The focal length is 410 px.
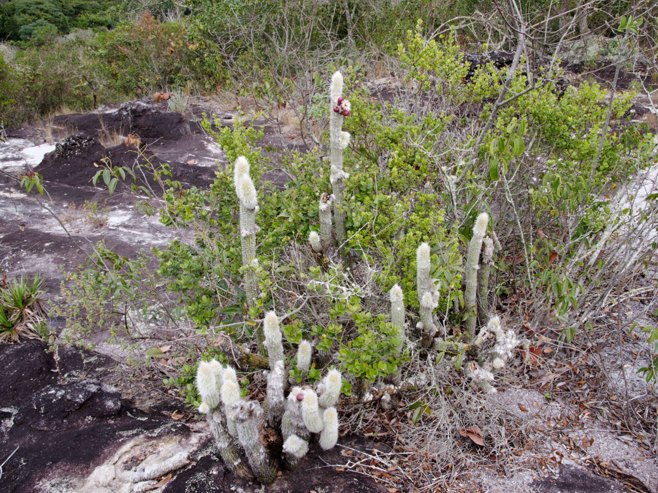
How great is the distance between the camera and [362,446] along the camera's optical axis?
2.32m

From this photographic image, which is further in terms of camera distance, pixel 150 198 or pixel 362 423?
pixel 150 198

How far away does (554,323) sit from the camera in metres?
3.02

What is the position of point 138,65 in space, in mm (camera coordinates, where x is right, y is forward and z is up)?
(-5015, 10961, 4786)

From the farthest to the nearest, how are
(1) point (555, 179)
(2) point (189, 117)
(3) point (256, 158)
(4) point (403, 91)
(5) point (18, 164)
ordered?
(2) point (189, 117) → (5) point (18, 164) → (4) point (403, 91) → (3) point (256, 158) → (1) point (555, 179)

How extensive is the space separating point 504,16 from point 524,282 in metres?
1.80

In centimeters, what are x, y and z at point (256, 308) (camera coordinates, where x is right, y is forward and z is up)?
(-40, 230, -34)

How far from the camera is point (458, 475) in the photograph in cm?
219

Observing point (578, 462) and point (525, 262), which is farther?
point (525, 262)

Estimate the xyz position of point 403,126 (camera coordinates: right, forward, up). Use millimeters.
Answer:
(492, 2723, 795)

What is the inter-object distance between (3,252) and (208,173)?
2.96m

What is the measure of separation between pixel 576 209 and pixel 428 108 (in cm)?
155

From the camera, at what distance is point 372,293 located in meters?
2.50

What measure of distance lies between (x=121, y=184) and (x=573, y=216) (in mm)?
6303

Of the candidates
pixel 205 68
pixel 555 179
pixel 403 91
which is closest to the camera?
pixel 555 179

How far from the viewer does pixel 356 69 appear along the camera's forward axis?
132 inches

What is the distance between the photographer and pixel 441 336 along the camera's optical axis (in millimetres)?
2611

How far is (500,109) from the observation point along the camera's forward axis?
311cm

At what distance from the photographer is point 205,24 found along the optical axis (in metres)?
9.54

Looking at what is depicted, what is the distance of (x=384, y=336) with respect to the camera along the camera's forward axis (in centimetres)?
225

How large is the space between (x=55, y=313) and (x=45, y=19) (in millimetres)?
29743

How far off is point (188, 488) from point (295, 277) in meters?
1.38
